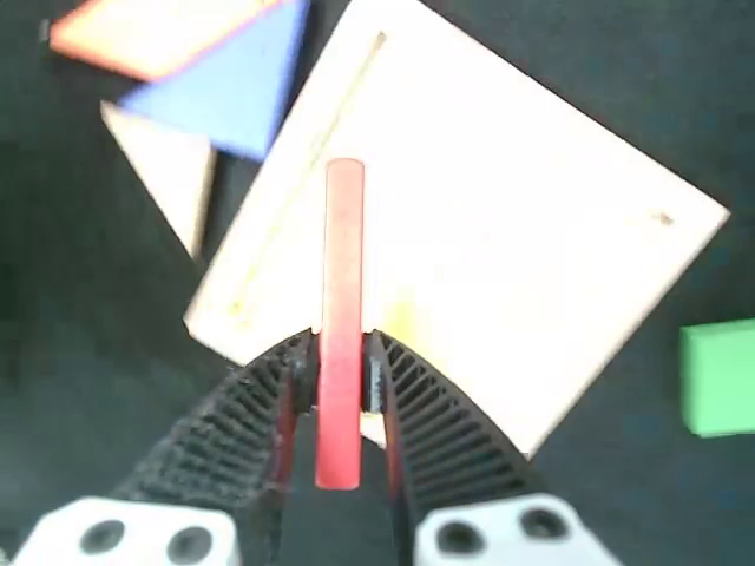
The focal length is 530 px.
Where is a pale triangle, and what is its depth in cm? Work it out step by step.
Position in the image: (170, 170)
Opposite edges: (143, 183), (207, 141)
Span in pixels = √((207 − 143)² + (183 − 141)²) = 77 px
True span ≈ 2.5 cm
Distance = focal length × true span ÷ span in pixels = 530 × 2.5 ÷ 77 = 17.2 cm
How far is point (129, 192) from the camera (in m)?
0.175
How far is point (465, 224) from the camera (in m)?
0.169
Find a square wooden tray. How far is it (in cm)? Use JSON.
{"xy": [496, 235], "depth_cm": 16.9}
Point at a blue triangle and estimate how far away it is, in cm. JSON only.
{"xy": [225, 89], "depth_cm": 15.6}
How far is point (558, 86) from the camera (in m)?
0.157
